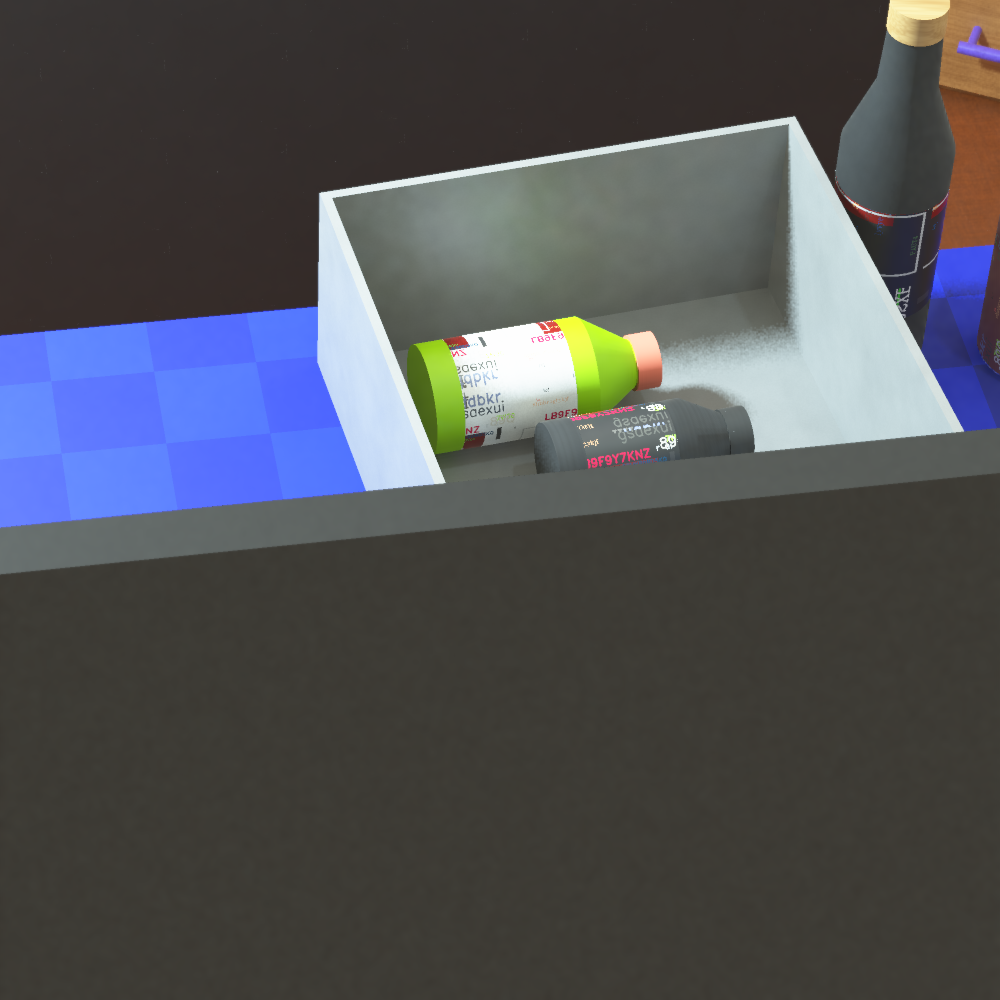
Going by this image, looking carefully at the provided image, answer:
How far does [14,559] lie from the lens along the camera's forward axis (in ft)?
3.803

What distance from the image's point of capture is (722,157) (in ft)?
6.516

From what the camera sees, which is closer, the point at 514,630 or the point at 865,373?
the point at 514,630

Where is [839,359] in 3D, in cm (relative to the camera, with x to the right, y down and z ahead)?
(17.8, -7.4, 197.1)

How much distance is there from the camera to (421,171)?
245.9 cm

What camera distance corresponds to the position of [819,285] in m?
1.981

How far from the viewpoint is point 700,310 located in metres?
2.051

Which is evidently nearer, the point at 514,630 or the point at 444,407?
the point at 514,630

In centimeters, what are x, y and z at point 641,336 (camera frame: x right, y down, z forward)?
(7.4, -8.6, 197.0)

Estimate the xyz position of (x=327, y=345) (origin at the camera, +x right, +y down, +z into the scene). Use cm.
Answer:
(-9.1, -8.2, 197.9)

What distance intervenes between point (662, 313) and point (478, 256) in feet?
0.397

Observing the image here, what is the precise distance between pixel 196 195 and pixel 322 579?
128.4cm

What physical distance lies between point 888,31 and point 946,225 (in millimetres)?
1381

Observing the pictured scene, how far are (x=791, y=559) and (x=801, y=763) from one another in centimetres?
10.5

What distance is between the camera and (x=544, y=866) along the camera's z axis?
4.293ft

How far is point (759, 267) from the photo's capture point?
2.053 meters

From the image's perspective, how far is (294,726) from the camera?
123.1 centimetres

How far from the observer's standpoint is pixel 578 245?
6.566 feet

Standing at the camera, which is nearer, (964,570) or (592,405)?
(964,570)

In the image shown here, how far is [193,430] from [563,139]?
56.6 cm

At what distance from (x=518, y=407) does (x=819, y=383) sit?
179 mm
